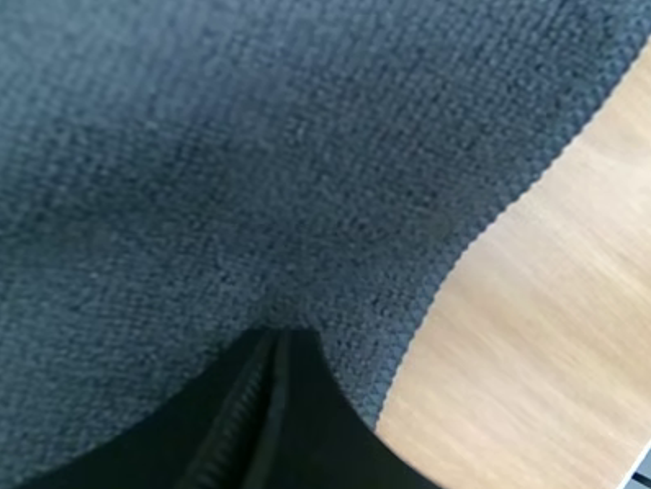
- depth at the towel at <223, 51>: 11.0 cm
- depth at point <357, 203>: 12.2 cm
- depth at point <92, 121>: 10.6 cm
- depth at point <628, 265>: 14.6 cm
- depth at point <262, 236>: 12.1 cm
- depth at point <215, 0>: 10.9 cm
